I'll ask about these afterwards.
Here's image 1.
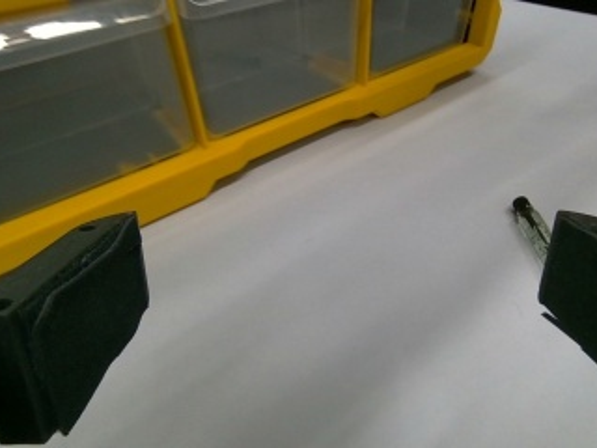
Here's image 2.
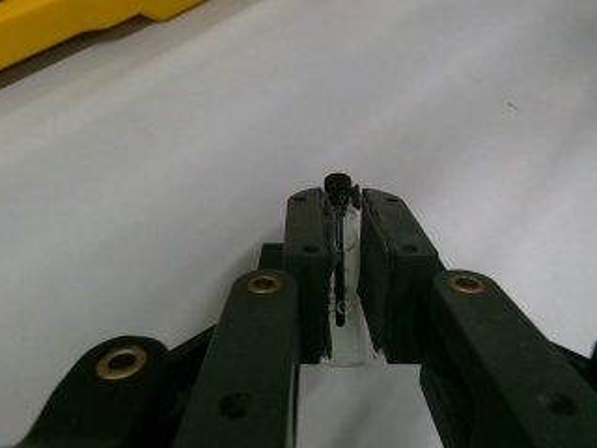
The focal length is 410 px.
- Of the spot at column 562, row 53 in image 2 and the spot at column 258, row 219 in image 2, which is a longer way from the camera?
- the spot at column 562, row 53 in image 2
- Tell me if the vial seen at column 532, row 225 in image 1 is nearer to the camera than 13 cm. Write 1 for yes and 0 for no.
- 0
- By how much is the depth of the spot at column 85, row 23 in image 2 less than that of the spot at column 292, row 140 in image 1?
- 9.6 cm
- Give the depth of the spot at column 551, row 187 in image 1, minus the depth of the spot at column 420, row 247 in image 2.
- 14.5 cm
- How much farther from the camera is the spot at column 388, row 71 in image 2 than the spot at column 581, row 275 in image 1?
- 10.0 cm
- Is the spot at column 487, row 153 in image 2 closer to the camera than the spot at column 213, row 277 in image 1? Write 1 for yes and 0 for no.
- 1
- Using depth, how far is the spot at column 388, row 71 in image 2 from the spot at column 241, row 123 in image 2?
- 6.9 cm
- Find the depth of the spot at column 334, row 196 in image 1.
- 23.0 cm
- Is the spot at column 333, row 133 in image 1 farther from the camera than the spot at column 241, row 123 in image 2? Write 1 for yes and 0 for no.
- 1
